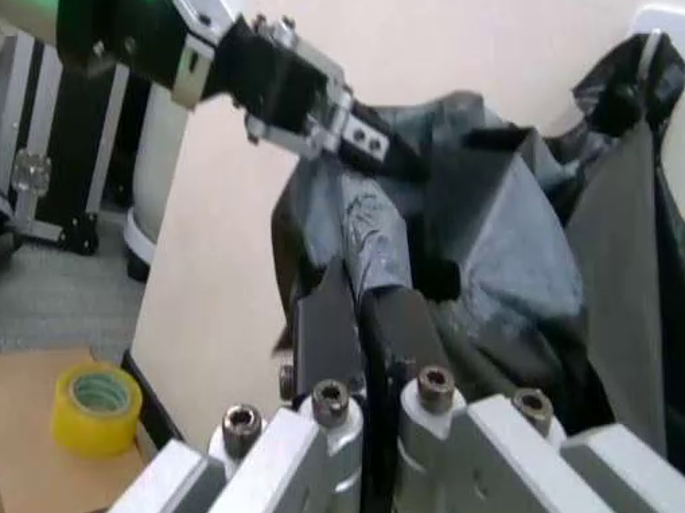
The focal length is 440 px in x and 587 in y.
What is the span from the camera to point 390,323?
4.46 inches

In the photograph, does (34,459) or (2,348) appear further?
(2,348)

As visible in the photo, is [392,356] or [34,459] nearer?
[392,356]

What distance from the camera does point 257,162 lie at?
0.64 m

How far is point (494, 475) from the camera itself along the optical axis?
0.07 m

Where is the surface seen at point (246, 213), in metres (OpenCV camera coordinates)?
(-0.144, -0.048, 0.643)

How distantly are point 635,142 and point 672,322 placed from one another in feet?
0.33

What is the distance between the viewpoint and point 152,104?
1.09 m

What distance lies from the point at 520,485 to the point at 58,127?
3.888 ft

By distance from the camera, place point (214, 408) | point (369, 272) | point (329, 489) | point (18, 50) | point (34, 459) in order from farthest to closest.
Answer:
point (18, 50) > point (214, 408) > point (34, 459) > point (369, 272) > point (329, 489)

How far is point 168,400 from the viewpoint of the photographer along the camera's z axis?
0.72 meters

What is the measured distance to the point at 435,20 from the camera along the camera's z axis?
19.58 inches

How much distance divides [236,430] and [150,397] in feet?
2.48

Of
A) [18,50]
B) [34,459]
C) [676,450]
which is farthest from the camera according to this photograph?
[18,50]

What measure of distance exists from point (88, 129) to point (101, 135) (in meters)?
0.03

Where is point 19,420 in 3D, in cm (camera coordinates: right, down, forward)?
(-44.2, 16.8, 55.3)

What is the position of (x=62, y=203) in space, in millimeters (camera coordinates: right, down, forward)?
(-703, -100, 1038)

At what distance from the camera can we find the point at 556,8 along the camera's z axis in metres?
0.43

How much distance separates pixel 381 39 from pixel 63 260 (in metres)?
0.93

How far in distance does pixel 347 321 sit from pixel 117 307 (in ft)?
3.48

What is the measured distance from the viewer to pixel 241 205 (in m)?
0.65

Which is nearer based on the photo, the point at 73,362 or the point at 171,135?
the point at 73,362

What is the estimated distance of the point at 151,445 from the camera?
0.70 meters
